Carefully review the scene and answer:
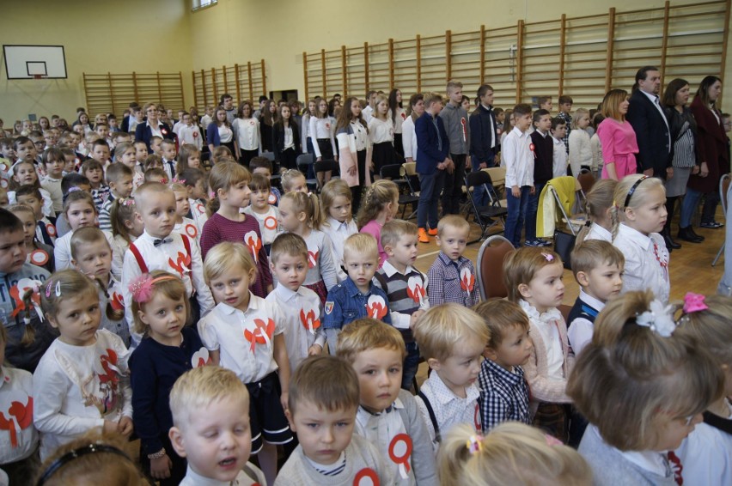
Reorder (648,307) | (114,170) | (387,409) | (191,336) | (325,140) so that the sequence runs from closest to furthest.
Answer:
(648,307) < (387,409) < (191,336) < (114,170) < (325,140)

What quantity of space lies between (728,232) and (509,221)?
305cm

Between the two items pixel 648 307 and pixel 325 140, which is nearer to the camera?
pixel 648 307

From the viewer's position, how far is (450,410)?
185 cm

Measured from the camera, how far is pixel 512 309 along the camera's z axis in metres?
2.03

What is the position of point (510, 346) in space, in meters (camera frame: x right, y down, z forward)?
(0.54, 0.39, 1.97)

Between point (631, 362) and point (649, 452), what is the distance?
9.0 inches

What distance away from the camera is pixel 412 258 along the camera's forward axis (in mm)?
2771

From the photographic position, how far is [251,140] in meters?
9.79

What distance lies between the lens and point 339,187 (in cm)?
350

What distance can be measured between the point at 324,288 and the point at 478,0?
27.4ft

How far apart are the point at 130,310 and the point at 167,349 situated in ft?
1.57

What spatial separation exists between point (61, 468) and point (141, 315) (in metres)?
1.03

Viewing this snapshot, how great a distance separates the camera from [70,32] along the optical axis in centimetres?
1684

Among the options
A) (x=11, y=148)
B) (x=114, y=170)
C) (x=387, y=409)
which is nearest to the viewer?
(x=387, y=409)

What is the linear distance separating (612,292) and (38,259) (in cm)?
296

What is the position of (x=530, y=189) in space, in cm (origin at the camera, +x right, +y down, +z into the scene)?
(187, -61, 598)

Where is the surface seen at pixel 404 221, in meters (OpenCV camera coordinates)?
(0.21, -0.12, 2.89)

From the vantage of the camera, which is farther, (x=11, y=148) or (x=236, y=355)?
(x=11, y=148)

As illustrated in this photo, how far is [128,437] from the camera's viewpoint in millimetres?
2154

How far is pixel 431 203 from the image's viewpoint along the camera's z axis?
21.5 feet

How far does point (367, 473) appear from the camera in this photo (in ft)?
5.01

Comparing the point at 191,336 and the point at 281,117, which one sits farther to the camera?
the point at 281,117
